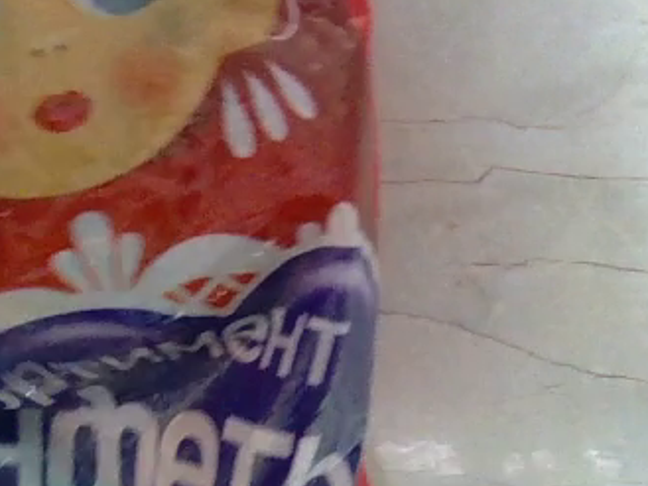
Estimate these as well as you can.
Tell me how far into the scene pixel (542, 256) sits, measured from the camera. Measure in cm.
13.9 cm
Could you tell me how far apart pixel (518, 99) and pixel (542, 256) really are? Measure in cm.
2.8 cm
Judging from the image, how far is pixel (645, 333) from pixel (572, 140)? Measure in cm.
3.8 cm
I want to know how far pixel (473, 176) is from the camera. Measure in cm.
13.6 cm
